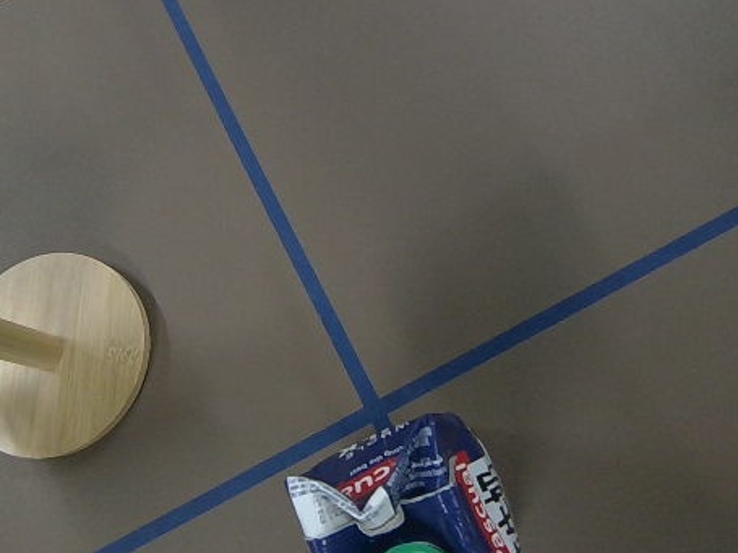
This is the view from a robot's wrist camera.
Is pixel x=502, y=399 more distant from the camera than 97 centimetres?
No
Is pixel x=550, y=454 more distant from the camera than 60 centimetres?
No
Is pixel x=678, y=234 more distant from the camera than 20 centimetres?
Yes
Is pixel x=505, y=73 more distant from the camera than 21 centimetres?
Yes
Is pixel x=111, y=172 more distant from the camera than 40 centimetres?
Yes
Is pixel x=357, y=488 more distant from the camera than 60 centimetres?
No
